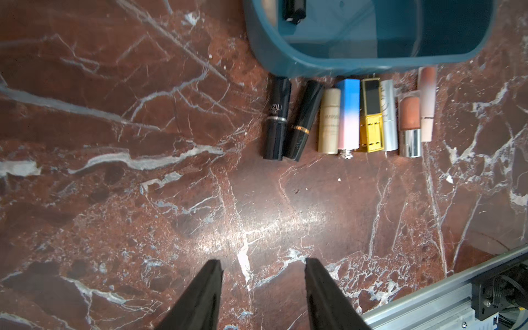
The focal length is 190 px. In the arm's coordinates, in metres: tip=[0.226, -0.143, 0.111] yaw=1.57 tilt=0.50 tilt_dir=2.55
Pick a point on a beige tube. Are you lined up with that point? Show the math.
Beige tube: at (330, 103)
Where the gripper would land: (234, 209)
Offset right in the image ≈ 0.099 m
Offset up in the image ≈ 0.103 m
Image right, in the arm's axes = (cos(yaw), sin(yaw)) = (cos(1.57), sin(1.57)) = (0.001, 1.000)
Image up, in the arm's axes = (-sin(yaw), cos(yaw)) = (-1.000, 0.001)
Move = offset right × image right + offset up × image up = 0.099 × (0.001, 1.000) + 0.103 × (-1.000, 0.001) = (-0.103, 0.099) m
Goal = tip + move = (0.226, -0.143) + (-0.103, 0.099) = (0.123, -0.044) m
Distance to move = √((-0.103)² + 0.099²) = 0.143 m
Lined up (within 0.02 m)? 0.143 ≥ 0.02, so no
